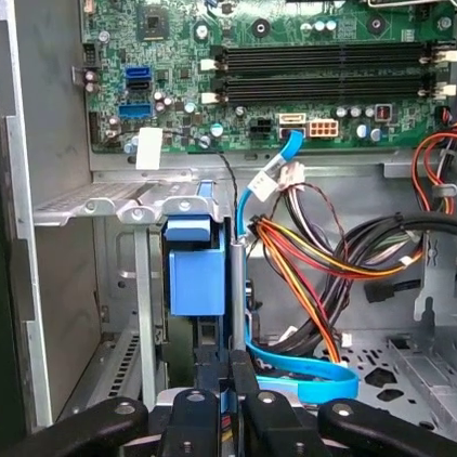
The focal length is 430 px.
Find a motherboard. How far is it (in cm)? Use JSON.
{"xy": [226, 42], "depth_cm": 28.5}
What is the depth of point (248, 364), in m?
0.141
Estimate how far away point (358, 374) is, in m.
0.290
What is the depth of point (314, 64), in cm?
27.9
